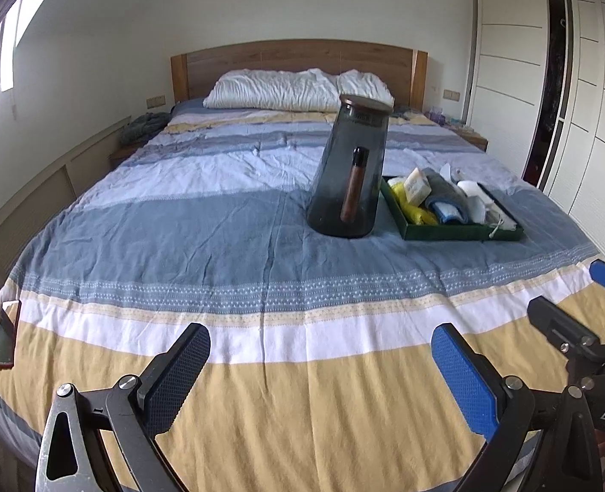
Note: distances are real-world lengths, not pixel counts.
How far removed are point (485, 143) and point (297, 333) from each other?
1928mm

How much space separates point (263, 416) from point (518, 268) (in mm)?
476

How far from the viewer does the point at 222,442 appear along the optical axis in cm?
20.0

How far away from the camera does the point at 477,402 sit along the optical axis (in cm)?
6.1

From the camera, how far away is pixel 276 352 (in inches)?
11.14

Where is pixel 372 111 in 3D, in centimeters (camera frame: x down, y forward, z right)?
(-19.2, 33.6, 9.7)

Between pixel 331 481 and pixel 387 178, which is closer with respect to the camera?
pixel 331 481

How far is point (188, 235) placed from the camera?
0.46m

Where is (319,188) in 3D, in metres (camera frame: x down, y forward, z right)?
(-0.096, 0.441, 0.028)

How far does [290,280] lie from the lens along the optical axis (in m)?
0.37

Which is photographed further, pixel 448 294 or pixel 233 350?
pixel 448 294

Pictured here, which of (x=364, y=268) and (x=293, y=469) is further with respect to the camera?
(x=364, y=268)

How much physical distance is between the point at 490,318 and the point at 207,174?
715 millimetres

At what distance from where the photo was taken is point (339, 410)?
0.23m

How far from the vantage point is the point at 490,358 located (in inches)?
9.72

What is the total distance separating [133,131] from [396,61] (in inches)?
72.34

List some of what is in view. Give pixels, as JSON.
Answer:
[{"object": "phone", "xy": [7, 333]}]

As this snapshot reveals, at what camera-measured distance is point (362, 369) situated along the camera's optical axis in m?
0.26
